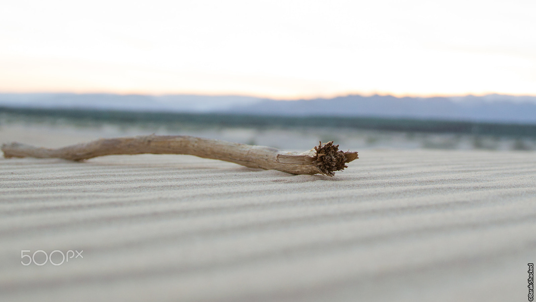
| viewer distance to the weathered branch at <200, 148> | 621 mm |
